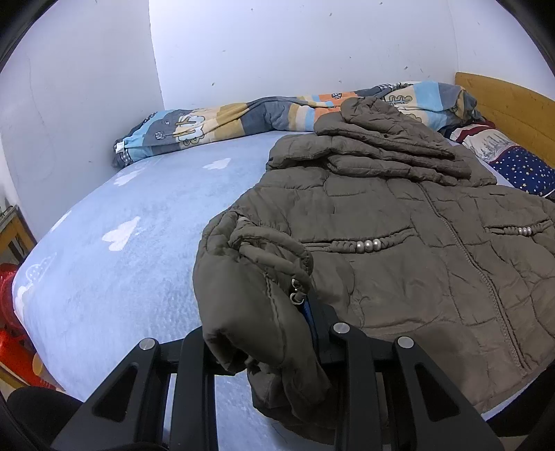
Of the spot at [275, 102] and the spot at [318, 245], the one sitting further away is the spot at [275, 102].
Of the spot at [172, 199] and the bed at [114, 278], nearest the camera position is the bed at [114, 278].
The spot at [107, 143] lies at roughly 66.5 cm from the camera.
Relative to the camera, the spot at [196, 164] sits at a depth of 55.5 cm.
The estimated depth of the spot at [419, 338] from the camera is 10.7 cm.
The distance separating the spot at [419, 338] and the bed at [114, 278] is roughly 34.8 cm.
